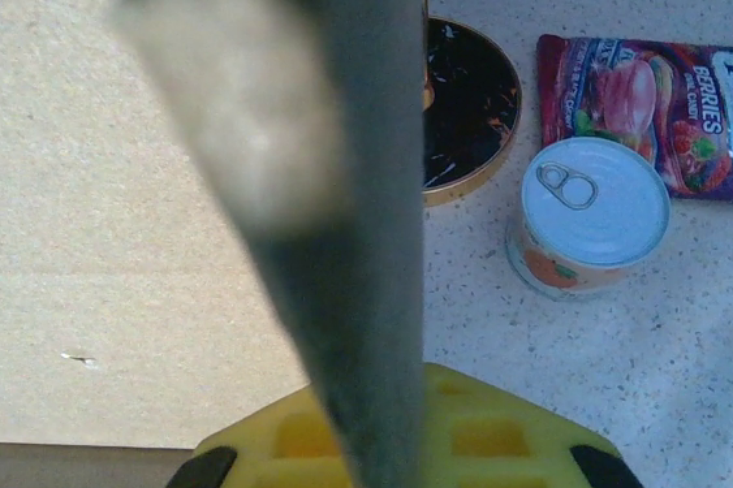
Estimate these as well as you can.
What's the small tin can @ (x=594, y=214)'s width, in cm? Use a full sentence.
The real-world width of the small tin can @ (x=594, y=214) is close to 7.0 centimetres.

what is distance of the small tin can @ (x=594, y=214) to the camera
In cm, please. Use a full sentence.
Seen from the camera, the small tin can @ (x=594, y=214) lies at a depth of 25.9 centimetres.

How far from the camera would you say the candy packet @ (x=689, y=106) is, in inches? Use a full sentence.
The camera is separated from the candy packet @ (x=689, y=106) by 12.5 inches.

